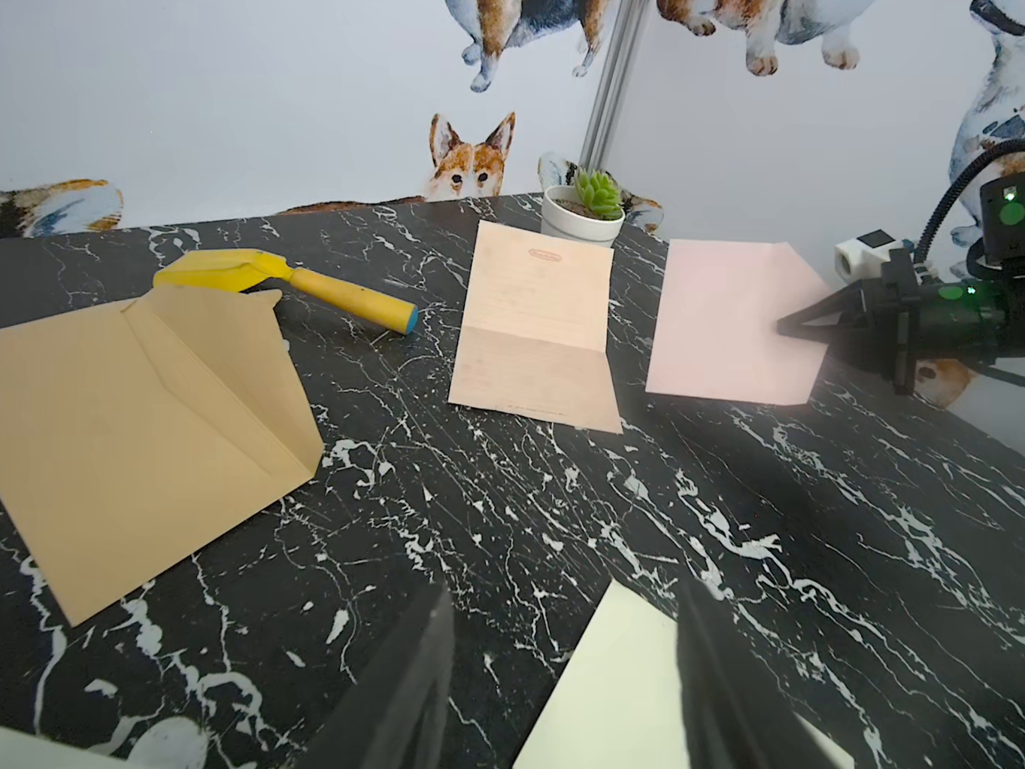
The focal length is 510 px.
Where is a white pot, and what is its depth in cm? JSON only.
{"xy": [565, 225], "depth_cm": 52.6}
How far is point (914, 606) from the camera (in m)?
0.342
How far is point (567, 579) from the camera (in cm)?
29.0
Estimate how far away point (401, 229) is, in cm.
57.9
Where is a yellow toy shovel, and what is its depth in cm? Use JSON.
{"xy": [219, 268], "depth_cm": 38.7}
